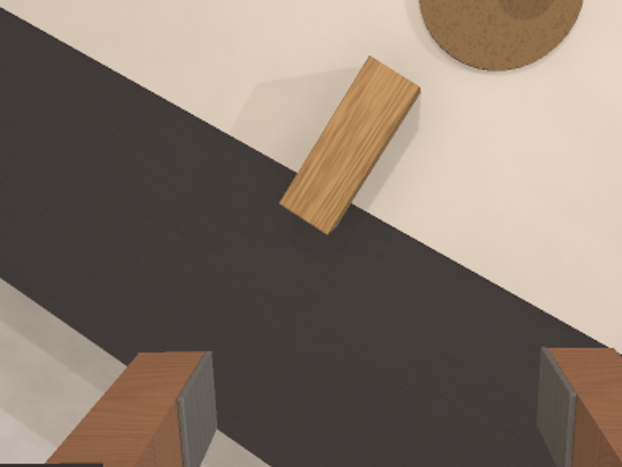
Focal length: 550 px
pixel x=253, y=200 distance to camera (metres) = 0.381
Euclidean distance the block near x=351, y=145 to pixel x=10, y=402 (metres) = 0.426
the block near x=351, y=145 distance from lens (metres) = 0.325
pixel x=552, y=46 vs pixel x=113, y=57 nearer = pixel x=552, y=46
